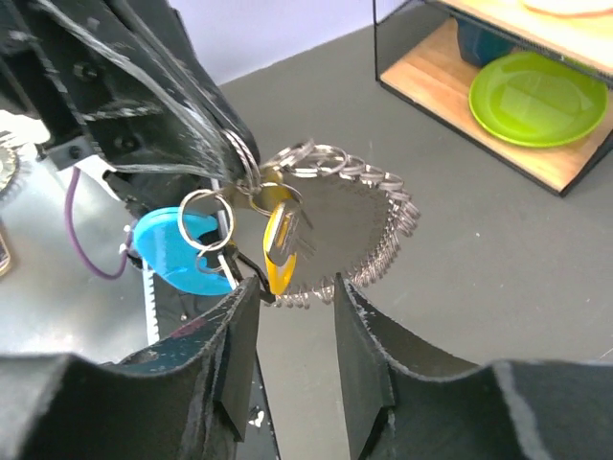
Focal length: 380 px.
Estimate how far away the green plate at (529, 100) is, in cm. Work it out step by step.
Physical span ≈ 14.8 cm
Opposite edges: (475, 78), (595, 127)
Span in the image = √((595 - 475)² + (127 - 78)²) = 130 px
Depth = focal length × physical span / span in the image = 380 × 14.8 / 130 = 43.3 cm
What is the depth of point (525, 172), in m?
0.44
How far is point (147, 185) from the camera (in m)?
0.38
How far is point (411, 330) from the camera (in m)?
0.40
